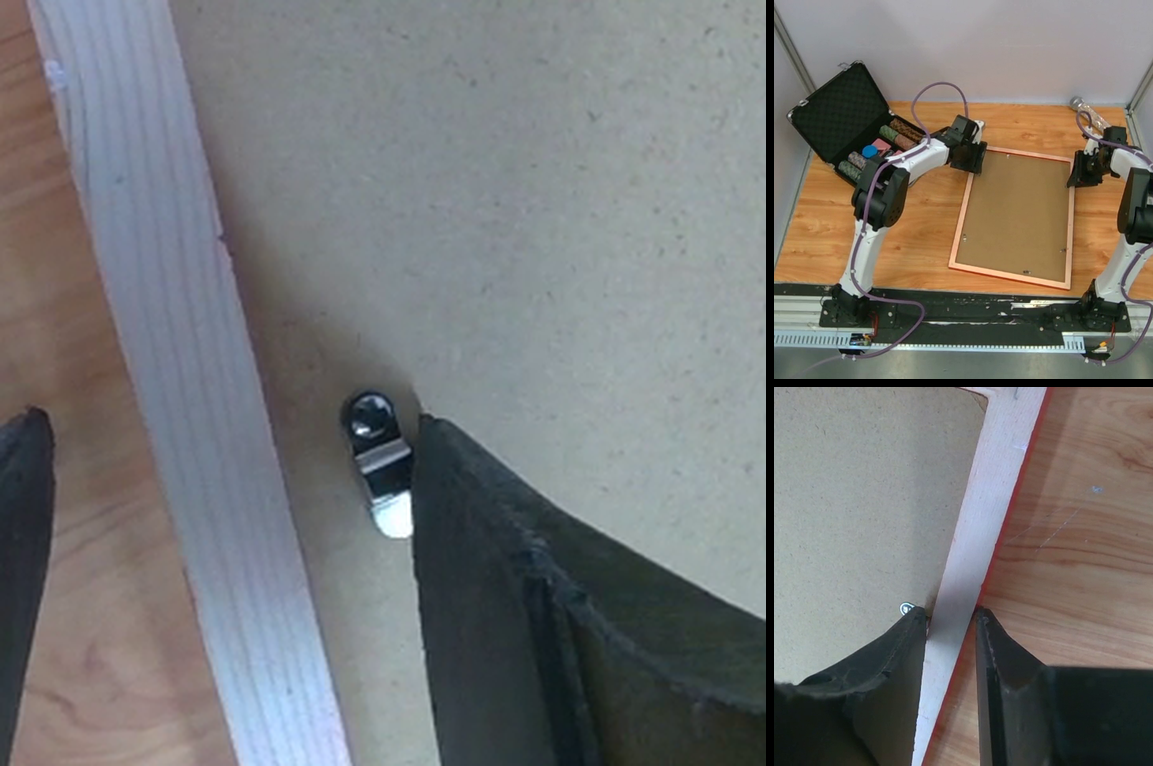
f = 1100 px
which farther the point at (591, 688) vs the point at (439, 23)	point at (439, 23)
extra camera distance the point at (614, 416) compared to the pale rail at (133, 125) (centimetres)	4.4
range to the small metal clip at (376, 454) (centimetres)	15.2
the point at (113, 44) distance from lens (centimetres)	11.4
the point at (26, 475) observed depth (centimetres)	12.6
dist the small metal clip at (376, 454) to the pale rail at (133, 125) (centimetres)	5.8
